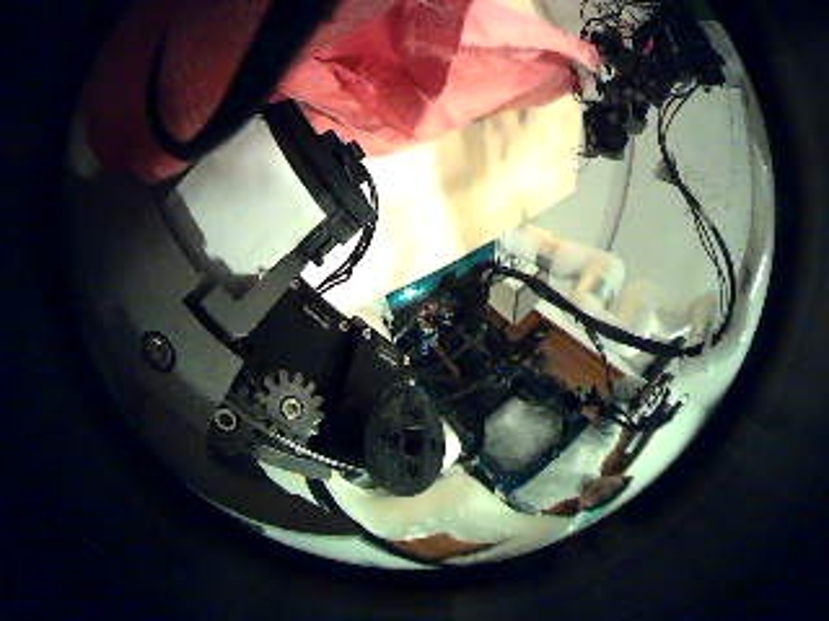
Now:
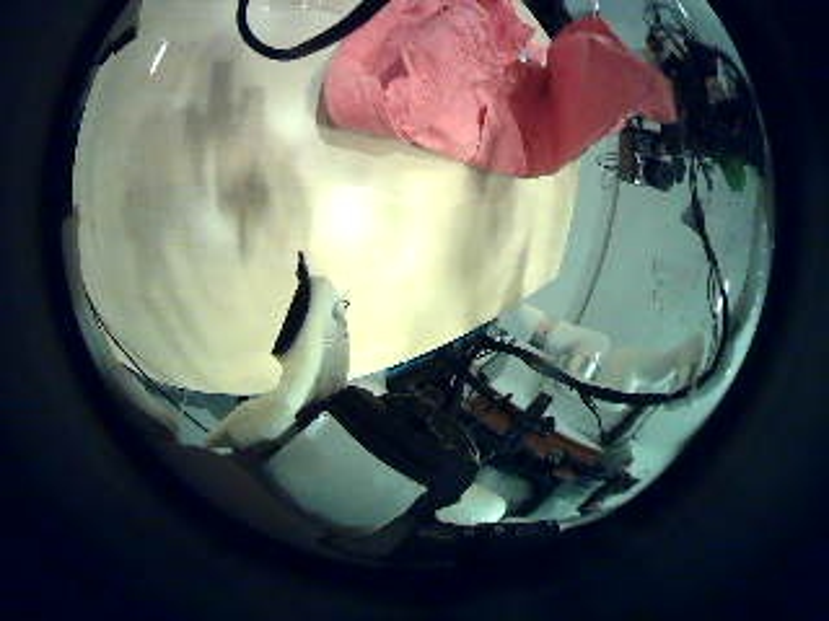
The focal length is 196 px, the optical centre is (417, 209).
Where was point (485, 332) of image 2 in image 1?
[493, 258]
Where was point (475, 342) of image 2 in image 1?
[484, 268]
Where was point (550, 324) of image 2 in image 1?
[556, 243]
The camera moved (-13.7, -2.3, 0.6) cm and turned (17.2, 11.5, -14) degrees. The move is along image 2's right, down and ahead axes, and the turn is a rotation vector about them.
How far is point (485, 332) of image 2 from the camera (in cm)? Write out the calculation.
In image 1: (493, 258)
Lens distortion: too large to triangulate
Depth by eye ≈ 48.8 cm
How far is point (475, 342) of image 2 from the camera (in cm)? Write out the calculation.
In image 1: (484, 268)
Lens distortion: too large to triangulate
Depth by eye ≈ 47.3 cm
